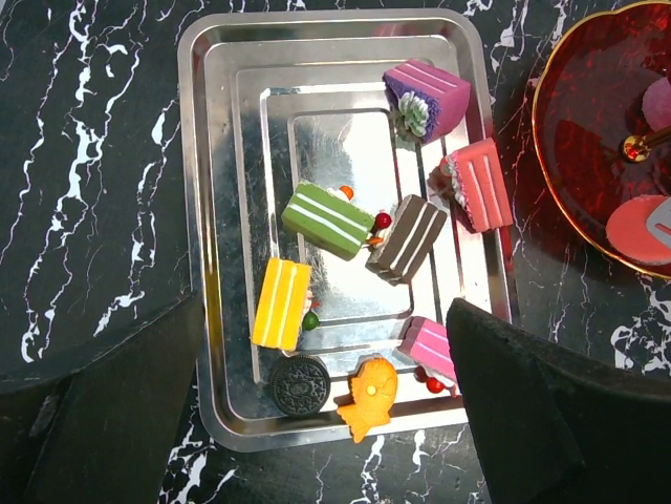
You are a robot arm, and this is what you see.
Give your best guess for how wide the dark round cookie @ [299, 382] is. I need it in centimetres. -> Somewhere near 4.4 cm.
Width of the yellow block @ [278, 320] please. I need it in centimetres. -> Approximately 3.1 cm.
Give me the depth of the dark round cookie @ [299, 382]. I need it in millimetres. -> Estimated at 307 mm.
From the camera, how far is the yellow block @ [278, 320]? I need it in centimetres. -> About 29.7 cm from the camera.
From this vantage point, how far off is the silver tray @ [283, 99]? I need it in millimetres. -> Around 346 mm.
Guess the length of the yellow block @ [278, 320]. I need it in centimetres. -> It's 6.4 cm long.
